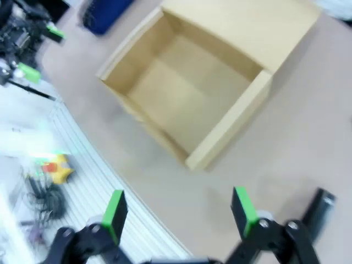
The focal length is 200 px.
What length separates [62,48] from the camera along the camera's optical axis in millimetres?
544

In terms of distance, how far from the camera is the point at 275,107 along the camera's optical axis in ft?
1.06

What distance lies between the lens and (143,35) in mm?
336

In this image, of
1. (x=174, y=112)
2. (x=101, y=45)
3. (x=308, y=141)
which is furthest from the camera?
(x=101, y=45)

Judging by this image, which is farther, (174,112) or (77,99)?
(77,99)

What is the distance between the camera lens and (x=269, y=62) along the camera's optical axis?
0.828 ft

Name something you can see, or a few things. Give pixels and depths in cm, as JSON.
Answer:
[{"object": "box", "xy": [187, 82], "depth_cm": 38.2}]

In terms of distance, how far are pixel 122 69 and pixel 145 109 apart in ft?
0.31

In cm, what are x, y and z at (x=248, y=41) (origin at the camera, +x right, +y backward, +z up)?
(11.0, -26.6, 14.2)

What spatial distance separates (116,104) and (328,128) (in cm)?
44.0

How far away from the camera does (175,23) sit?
354 millimetres

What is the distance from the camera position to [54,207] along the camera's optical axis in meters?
0.62

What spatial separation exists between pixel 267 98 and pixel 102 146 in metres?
0.36

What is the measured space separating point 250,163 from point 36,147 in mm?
690

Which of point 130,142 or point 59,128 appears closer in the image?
point 130,142

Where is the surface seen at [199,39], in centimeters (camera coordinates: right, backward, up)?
(4.5, -34.3, 18.0)

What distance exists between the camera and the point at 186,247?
13.58 inches

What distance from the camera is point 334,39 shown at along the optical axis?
0.29m
